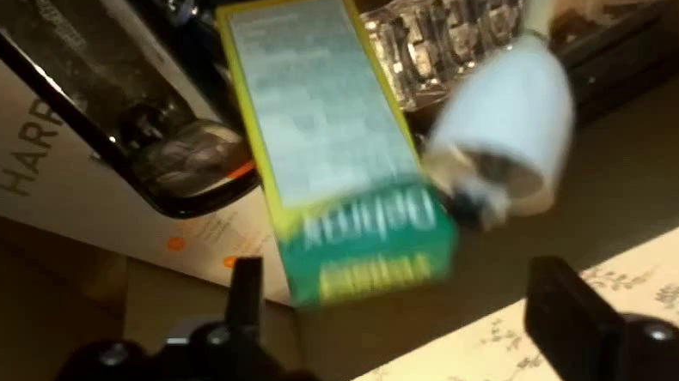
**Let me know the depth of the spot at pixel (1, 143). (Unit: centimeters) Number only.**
25.7

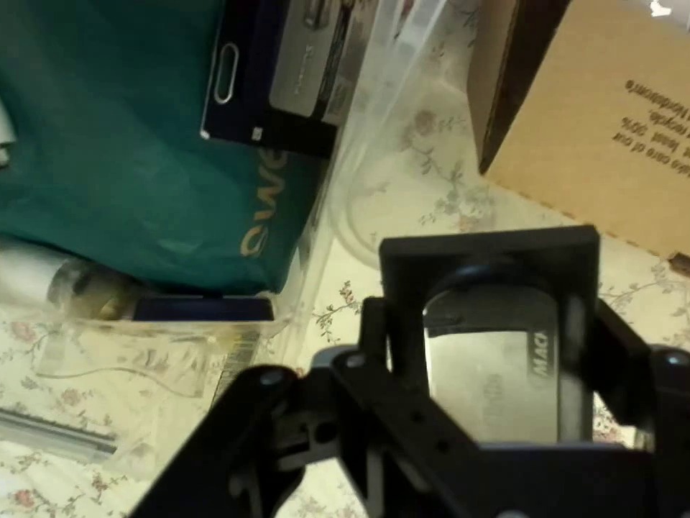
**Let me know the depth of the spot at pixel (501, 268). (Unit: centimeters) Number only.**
13.5

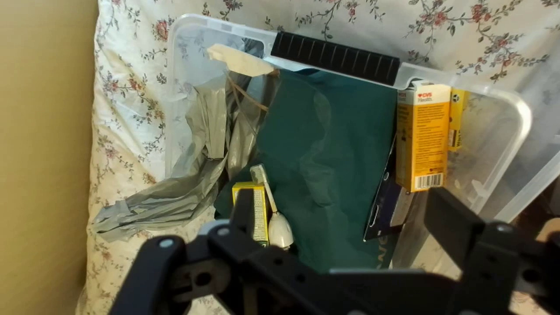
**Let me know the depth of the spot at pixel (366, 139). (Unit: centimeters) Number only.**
39.0

